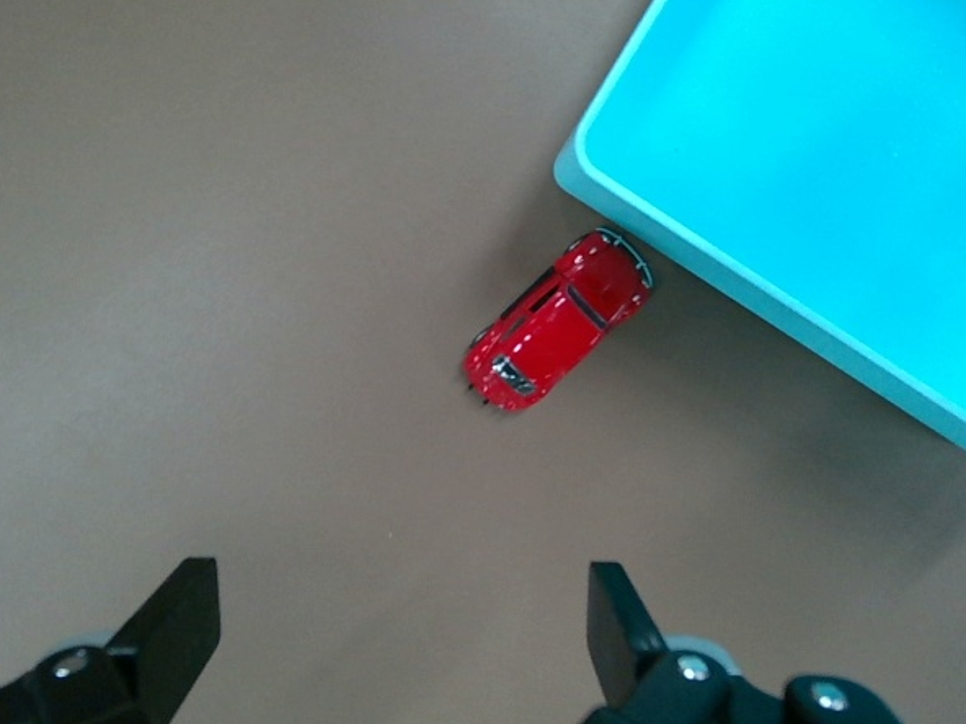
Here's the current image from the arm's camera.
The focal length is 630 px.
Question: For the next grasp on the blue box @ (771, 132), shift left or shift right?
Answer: Right

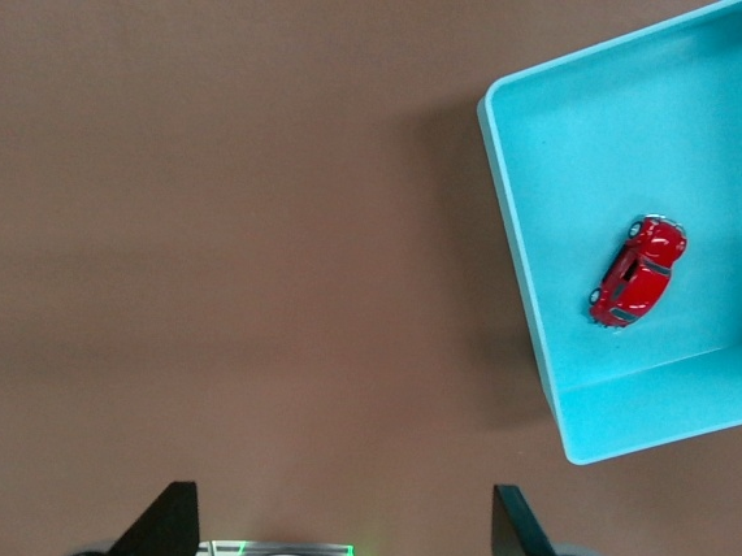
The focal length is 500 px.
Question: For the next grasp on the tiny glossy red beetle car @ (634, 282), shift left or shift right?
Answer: Right

